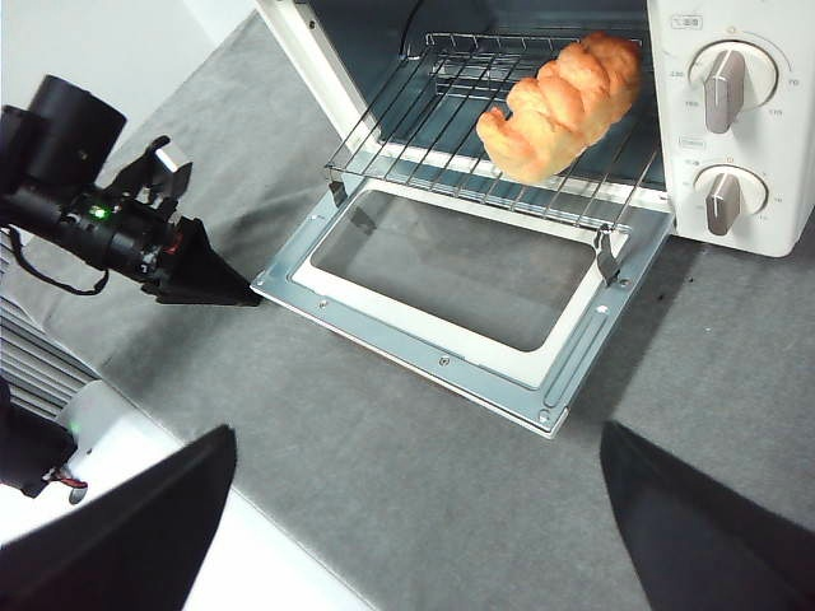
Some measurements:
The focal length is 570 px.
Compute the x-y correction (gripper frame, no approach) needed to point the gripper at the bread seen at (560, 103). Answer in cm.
Right by 8.4 cm / up by 5.9 cm.
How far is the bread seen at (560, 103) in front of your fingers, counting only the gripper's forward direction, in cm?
25.4 cm.
